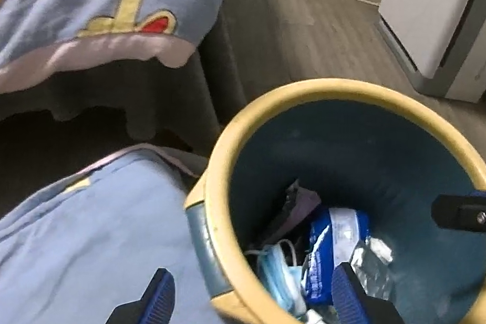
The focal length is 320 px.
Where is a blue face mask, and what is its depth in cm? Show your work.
Position in the image: (282, 280)
Opposite edges: (262, 251), (306, 306)
Apparent size = sqrt((306 - 262)^2 + (306 - 251)^2) = 70 px
Real size: about 7.3 cm
Distance from the camera = focal length * real size / apparent size = 320 * 7.3 / 70 = 33.4 cm
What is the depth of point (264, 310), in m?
0.176
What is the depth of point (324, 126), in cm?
31.9
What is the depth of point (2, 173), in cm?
50.8
